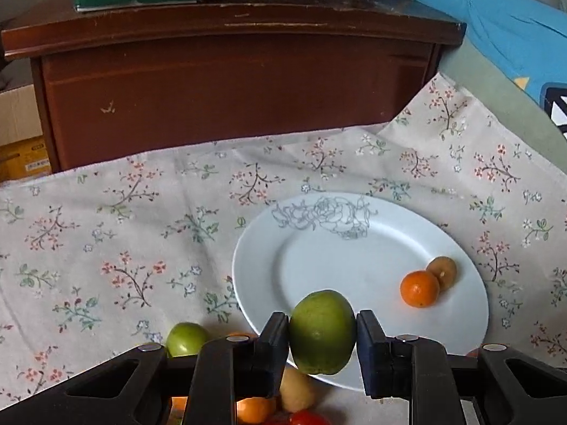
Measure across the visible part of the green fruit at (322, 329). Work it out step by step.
Physical size ≈ 3.1 cm
Endpoints: (322, 290), (322, 373)
Apparent size = 373 − 290 = 83 px
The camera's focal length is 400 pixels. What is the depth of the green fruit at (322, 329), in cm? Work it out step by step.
Depth = focal length × physical size ÷ apparent size = 400 × 3.1 ÷ 83 = 14.9 cm
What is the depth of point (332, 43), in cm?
39.6
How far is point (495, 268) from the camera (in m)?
0.366
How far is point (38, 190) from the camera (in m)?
0.331
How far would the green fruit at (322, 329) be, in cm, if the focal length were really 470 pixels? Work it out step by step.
Depth = focal length × physical size ÷ apparent size = 470 × 3.1 ÷ 83 = 17.6 cm
